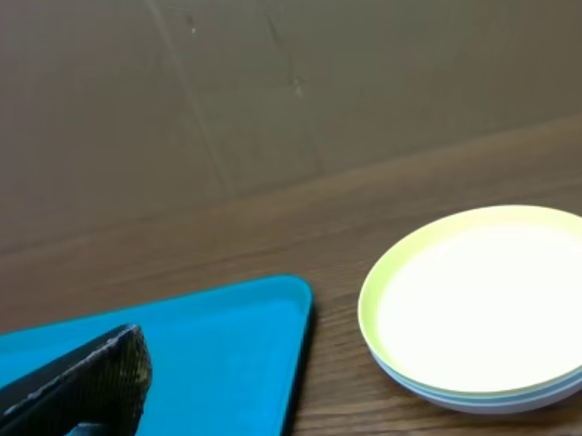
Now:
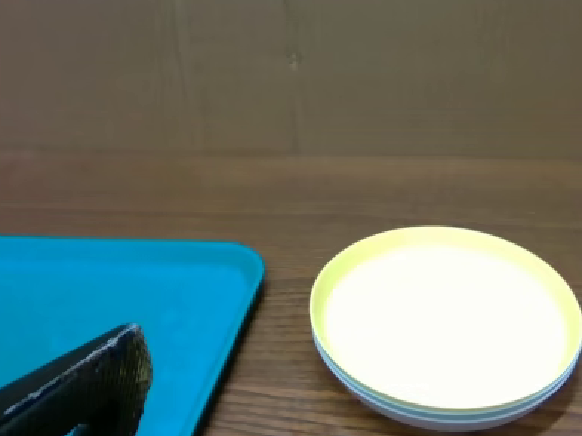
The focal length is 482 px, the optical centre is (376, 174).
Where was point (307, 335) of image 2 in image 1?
[364, 348]
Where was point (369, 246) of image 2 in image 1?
[407, 247]
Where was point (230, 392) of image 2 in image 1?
[303, 419]
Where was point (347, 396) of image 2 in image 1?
[413, 399]
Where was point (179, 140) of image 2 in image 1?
[213, 190]
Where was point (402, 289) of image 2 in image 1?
[448, 281]
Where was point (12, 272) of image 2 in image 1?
hidden
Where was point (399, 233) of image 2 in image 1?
[433, 226]
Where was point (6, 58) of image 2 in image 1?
[42, 156]
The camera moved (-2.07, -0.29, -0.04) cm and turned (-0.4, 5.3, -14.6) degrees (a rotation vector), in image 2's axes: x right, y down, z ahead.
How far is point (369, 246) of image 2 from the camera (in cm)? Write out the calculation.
Same point in image 1: (407, 247)
Lens distortion: small
Without the rotation = (407, 247) rotated by (0.4, -5.3, 14.6) degrees = (344, 243)
Parallax in x = 344 - 369 = -25 px
Pixels from centre = 344 - 376 = -32 px
Depth = (focal length × move right - pixels from centre × move ahead) / parallax = (482 × (-2.07) - (-32) × (-0.04)) / (-25) = (-997.74 - 1.28) / (-25) = -999.02 / (-25) = 40.0 cm
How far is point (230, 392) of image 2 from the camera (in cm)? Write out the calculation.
Same point in image 1: (303, 419)
Lens distortion: small
Without the rotation = (303, 419) rotated by (0.4, -5.3, 14.6) degrees = (197, 388)
Parallax in x = 197 - 230 = -33 px
Pixels from centre = 197 - 376 = -179 px
Depth = (focal length × move right - pixels from centre × move ahead) / parallax = (482 × (-2.07) - (-179) × (-0.04)) / (-33) = (-997.74 - 7.16) / (-33) = -1004.9 / (-33) = 30.5 cm
